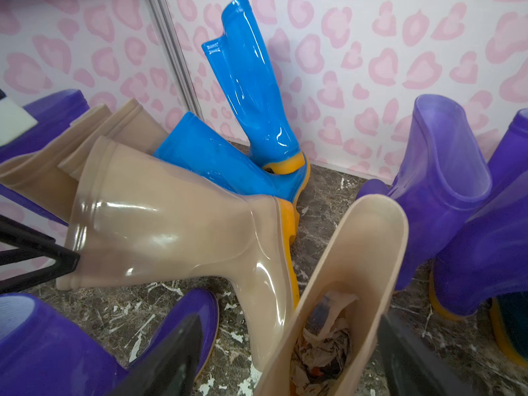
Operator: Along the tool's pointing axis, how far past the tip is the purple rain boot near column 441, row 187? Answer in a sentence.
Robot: The gripper's remaining advance to be level with the purple rain boot near column 441, row 187 is 11.0 centimetres.
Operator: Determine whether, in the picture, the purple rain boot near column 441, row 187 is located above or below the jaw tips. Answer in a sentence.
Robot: The purple rain boot near column 441, row 187 appears above the jaw tips in the picture.
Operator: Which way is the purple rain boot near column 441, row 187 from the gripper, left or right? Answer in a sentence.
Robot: Aligning the TCP with the purple rain boot near column 441, row 187 requires a shift to the right.
